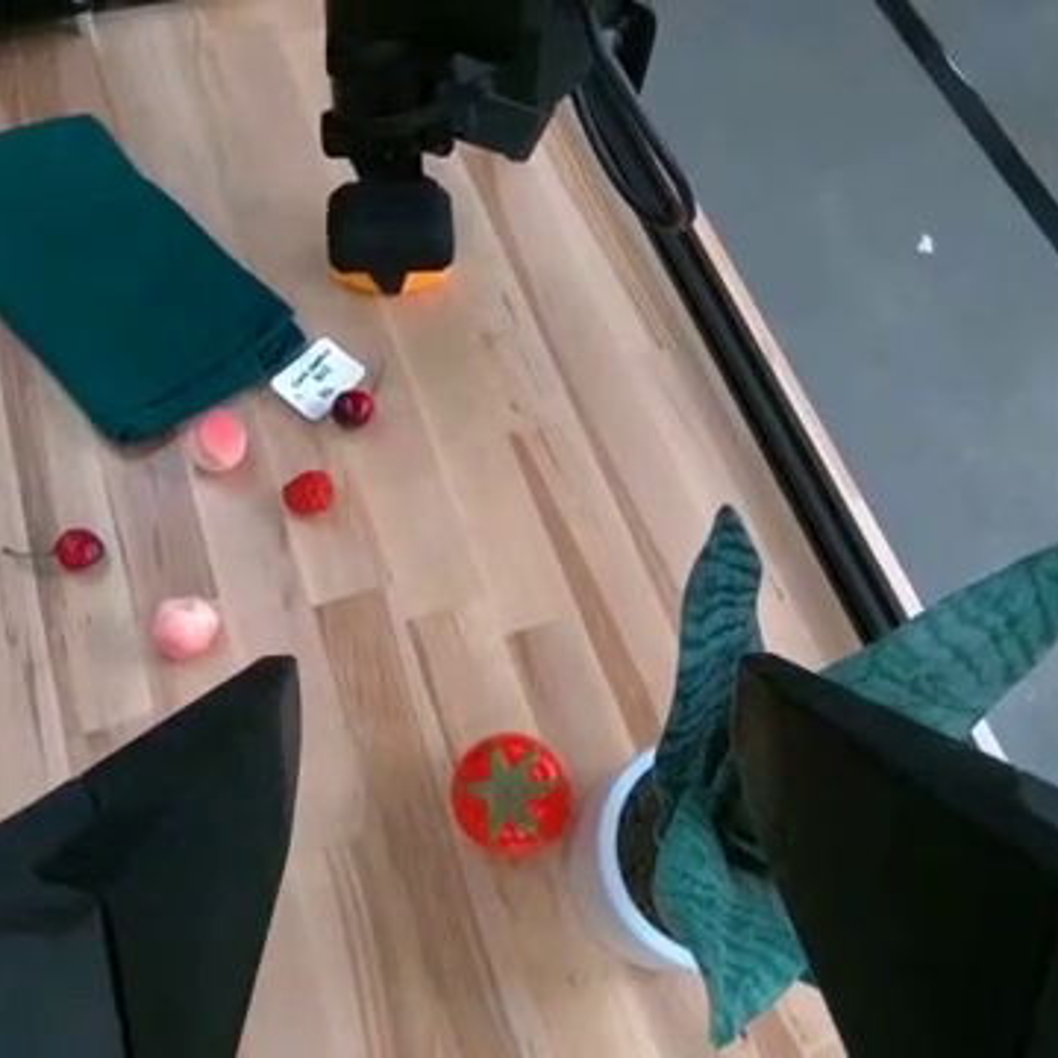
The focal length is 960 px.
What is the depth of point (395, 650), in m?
0.49
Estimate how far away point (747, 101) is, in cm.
202.8
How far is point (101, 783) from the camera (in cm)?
7.4
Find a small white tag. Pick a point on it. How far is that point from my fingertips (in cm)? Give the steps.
Where the fingertips would meet: pixel (531, 692), depth ≈ 10.9 cm
Small white tag: pixel (315, 374), depth ≈ 55.0 cm
Ahead = object depth - fingertip depth = 55.0 - 10.9 = 44.1 cm
Right of the fingertips ≈ -8.1 cm
Down from the fingertips ≈ -10.8 cm
Distance = sqrt(ahead^2 + right^2 + down^2) = sqrt(44.1^2 + (-8.1)^2 + (-10.8)^2) = 46.1 cm
